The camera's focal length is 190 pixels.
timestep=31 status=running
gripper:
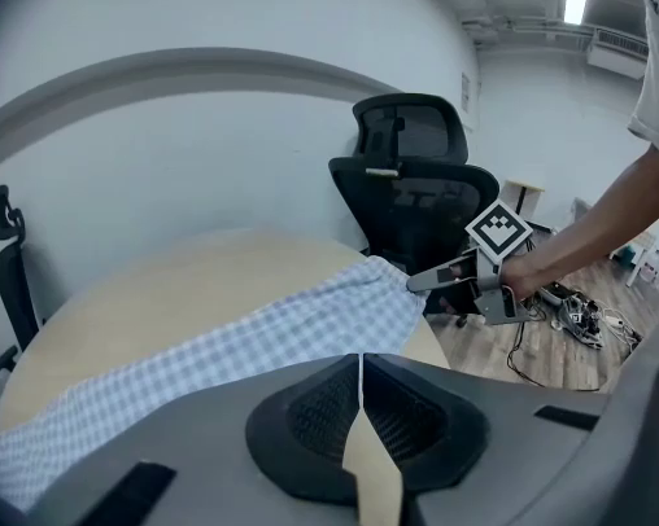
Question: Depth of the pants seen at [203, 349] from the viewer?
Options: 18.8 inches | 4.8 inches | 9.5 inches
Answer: 9.5 inches

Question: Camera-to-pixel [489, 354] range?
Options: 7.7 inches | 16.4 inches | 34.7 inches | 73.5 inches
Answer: 34.7 inches

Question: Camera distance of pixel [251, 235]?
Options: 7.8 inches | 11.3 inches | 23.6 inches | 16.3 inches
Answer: 23.6 inches

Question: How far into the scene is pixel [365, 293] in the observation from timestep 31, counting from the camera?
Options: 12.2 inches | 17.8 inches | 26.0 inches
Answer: 12.2 inches

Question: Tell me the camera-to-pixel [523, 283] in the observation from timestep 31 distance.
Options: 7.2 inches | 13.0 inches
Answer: 7.2 inches

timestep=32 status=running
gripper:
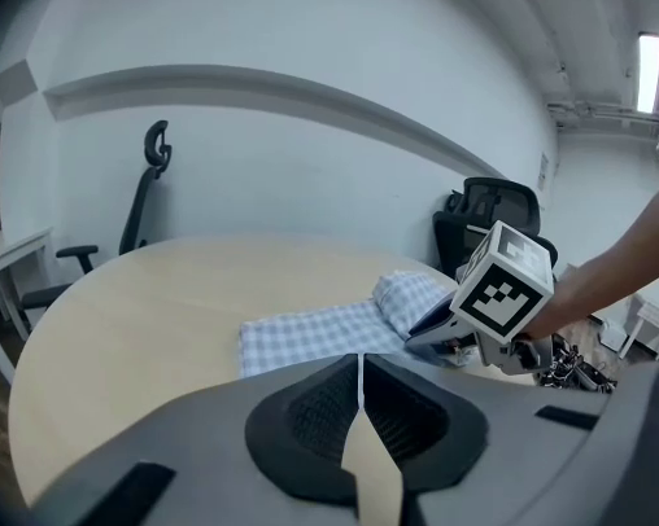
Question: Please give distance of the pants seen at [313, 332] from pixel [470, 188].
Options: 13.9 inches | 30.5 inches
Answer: 30.5 inches

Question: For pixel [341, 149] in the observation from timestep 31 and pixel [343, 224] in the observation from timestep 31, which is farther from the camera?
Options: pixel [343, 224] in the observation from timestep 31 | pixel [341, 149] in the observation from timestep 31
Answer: pixel [343, 224] in the observation from timestep 31

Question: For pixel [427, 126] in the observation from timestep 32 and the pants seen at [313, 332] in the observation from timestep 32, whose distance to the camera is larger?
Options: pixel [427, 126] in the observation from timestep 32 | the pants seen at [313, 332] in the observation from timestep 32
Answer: pixel [427, 126] in the observation from timestep 32

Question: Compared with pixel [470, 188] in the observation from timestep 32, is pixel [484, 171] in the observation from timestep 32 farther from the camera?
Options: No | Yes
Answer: Yes

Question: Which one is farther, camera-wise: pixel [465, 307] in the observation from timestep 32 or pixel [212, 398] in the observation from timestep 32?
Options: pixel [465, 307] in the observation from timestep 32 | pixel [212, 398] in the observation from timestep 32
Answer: pixel [465, 307] in the observation from timestep 32

